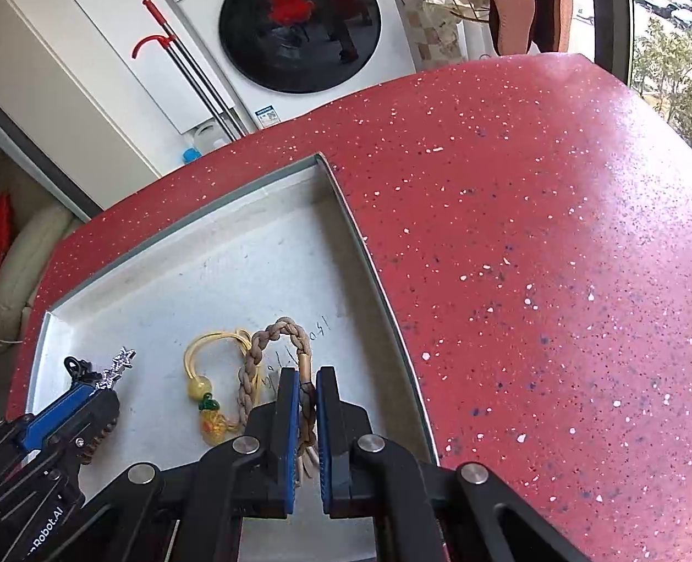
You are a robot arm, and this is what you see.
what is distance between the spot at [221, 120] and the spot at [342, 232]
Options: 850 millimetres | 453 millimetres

850 millimetres

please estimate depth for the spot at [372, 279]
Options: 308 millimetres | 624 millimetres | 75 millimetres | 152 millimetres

152 millimetres

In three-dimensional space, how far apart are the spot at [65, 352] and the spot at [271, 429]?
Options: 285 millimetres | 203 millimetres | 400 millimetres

285 millimetres

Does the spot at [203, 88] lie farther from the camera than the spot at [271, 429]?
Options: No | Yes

Yes

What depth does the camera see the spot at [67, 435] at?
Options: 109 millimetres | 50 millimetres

109 millimetres

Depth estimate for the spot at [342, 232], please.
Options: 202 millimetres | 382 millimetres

202 millimetres

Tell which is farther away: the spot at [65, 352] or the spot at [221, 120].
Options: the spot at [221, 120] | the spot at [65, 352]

the spot at [221, 120]

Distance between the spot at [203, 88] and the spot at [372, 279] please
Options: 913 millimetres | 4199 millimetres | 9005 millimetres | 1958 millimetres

913 millimetres

